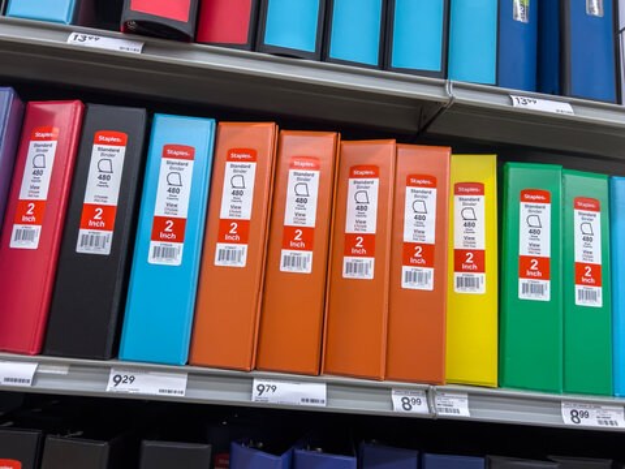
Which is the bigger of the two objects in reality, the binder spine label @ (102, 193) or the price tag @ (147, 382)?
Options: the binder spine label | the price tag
the binder spine label
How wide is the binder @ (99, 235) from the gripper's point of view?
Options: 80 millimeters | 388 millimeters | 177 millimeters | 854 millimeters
80 millimeters
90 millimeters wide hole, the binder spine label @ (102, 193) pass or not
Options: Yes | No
Yes
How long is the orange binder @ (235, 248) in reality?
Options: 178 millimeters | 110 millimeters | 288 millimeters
288 millimeters
